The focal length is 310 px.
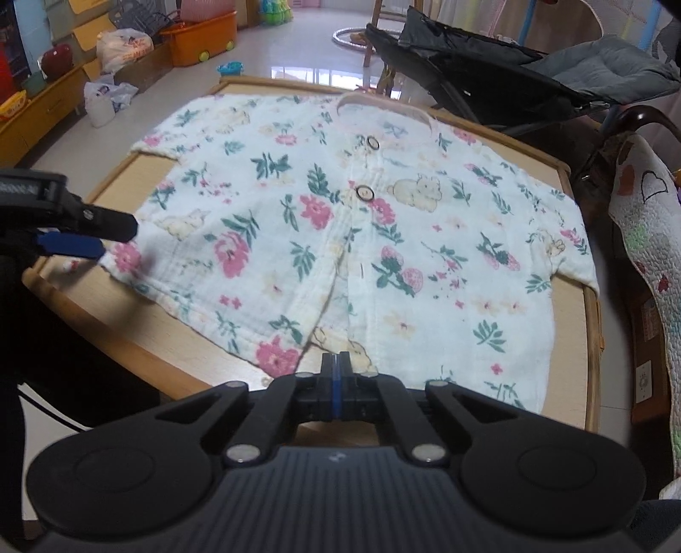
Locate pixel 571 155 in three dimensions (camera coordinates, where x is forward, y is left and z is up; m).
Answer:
(0.911, -0.928, 0.512)

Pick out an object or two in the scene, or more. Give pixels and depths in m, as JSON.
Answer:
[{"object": "shirt", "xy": [366, 238], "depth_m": 0.214}, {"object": "buttons", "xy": [365, 194], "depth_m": 0.235}]

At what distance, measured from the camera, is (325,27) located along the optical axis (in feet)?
6.735

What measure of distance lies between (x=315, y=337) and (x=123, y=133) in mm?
1535

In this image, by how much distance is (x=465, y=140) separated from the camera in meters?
0.296

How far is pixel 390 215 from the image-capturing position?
22.9 cm

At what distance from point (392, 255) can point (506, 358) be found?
0.100m

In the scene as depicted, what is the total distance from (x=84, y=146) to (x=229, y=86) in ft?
4.439

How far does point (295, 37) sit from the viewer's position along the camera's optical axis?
1.859m

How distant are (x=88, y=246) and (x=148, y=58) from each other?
6.339 feet

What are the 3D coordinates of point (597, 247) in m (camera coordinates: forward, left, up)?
(0.863, -0.964, 0.137)

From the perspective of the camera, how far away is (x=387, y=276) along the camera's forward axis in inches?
7.87

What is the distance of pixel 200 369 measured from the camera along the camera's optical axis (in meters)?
0.168

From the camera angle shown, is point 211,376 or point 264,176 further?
point 264,176

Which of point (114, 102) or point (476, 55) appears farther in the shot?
point (114, 102)

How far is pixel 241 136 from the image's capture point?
0.896ft

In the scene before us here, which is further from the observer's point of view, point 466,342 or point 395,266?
point 395,266

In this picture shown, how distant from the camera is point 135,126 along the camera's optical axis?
1.130m
